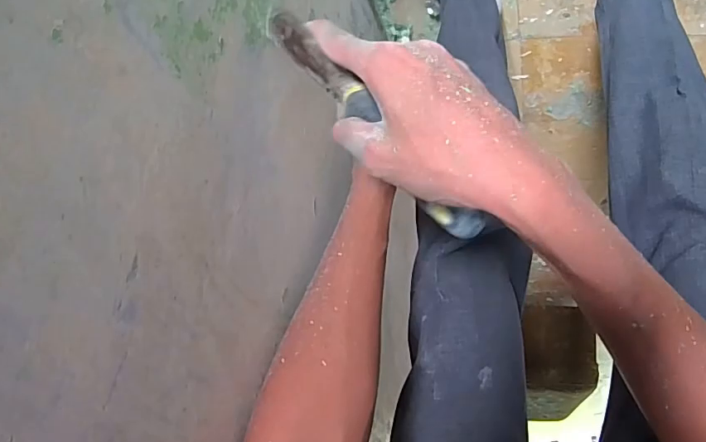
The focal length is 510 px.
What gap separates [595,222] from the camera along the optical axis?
0.221m

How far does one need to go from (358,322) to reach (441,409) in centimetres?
15.6

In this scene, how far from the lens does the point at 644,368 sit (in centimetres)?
22.3

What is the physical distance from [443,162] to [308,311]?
0.454 ft

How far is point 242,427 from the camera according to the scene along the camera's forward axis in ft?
0.899

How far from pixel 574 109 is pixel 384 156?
2.372 feet

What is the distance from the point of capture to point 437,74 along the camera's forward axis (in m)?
0.241

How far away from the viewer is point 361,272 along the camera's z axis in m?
0.339

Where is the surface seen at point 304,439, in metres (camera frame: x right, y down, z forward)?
(-0.025, 0.116, 0.252)

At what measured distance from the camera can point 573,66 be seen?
2.484ft

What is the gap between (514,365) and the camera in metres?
0.451

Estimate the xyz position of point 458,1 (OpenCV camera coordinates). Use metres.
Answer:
(0.125, -0.257, 0.550)

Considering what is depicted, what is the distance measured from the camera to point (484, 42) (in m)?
0.545

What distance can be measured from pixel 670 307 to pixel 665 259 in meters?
0.217

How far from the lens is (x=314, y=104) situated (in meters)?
0.412

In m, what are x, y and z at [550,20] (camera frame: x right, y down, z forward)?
(0.297, -0.299, 0.680)
